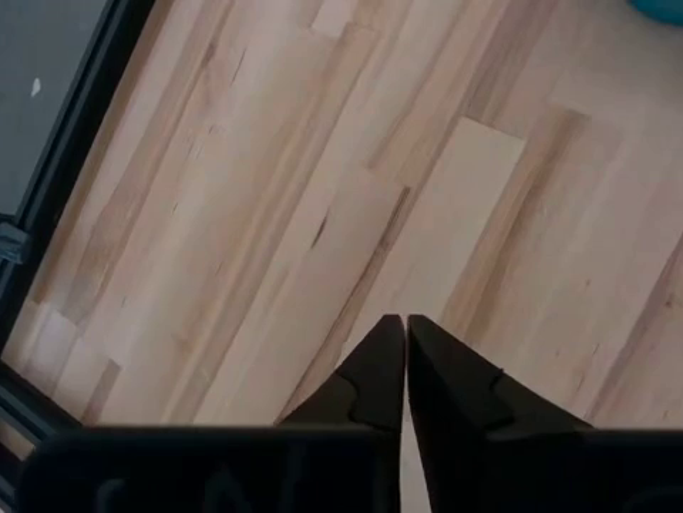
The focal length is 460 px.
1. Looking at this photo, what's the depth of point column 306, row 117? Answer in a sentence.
The depth of point column 306, row 117 is 0.31m.
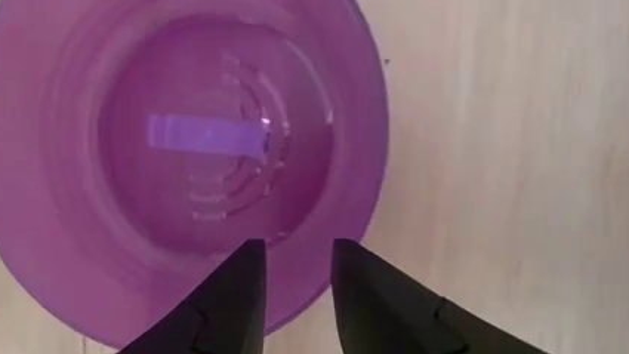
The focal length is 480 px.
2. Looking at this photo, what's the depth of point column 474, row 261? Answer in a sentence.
The depth of point column 474, row 261 is 0.15m.
